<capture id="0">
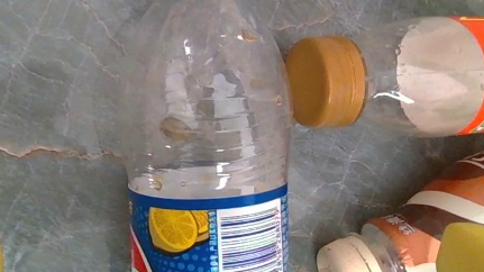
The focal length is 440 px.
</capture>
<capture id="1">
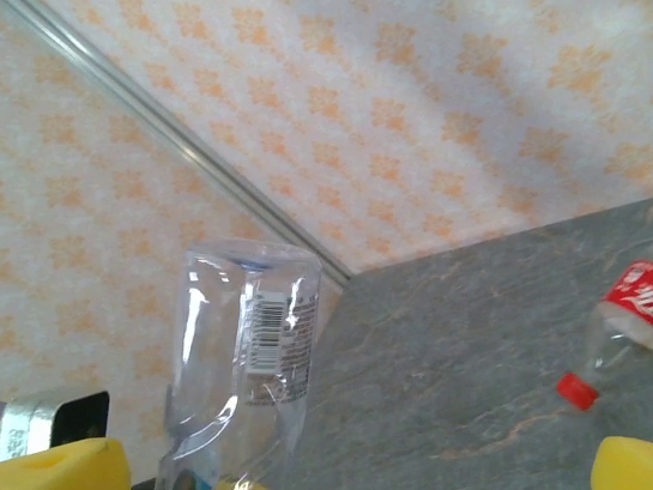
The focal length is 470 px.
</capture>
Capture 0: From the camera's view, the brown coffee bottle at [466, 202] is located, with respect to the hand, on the right.
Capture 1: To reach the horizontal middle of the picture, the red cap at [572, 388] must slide left.
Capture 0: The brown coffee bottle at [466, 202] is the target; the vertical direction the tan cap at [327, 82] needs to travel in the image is down.
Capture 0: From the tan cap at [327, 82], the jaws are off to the left as seen in the photo.
